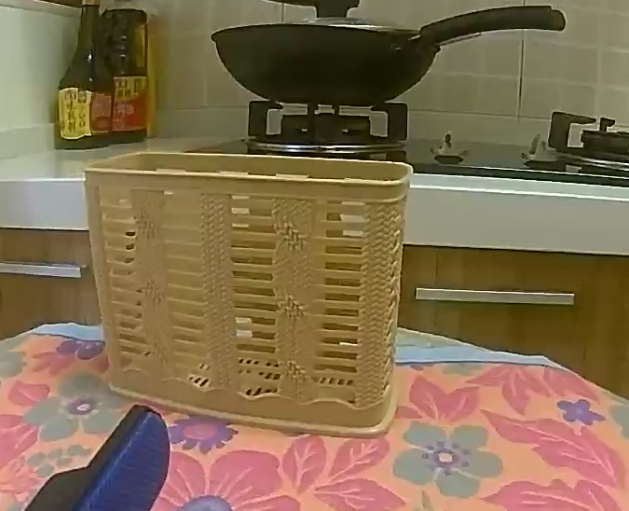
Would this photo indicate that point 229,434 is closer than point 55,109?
Yes

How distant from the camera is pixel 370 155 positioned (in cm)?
68.0

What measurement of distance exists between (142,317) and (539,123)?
90.1cm

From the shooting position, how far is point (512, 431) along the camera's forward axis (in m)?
0.315

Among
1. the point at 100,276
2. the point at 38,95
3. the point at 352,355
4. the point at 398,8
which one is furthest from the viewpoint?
the point at 398,8

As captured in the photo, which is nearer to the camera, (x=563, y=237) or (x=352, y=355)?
(x=352, y=355)

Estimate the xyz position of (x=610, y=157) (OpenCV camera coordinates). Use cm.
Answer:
(39.4, -13.5, 68.8)

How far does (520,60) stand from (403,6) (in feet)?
0.803

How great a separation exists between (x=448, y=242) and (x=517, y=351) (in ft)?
0.432

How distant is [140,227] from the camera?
317mm

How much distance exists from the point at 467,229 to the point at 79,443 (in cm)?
34.7

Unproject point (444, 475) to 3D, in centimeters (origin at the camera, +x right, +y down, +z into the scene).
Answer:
(6.6, 11.6, 28.0)

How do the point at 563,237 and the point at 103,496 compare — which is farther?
the point at 563,237

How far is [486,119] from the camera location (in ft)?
3.362

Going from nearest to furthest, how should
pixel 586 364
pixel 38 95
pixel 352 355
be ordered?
pixel 352 355, pixel 586 364, pixel 38 95

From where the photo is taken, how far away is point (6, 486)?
0.856 feet

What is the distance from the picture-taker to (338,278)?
29.5 cm

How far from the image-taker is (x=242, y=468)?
11.44 inches

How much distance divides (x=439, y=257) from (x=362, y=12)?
693 mm

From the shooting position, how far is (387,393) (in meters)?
0.325

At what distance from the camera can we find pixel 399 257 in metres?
0.298

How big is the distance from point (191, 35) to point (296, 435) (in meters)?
0.967

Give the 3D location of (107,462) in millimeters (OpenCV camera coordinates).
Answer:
(-35, 33, 86)
